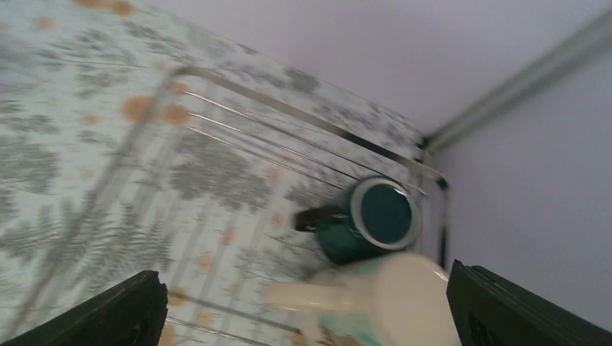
Along the camera's viewing axis, the teal mug near (375,216) is 292 millimeters out.
Along the camera's viewing axis, the rack near (292,110) is 437 millimeters out.
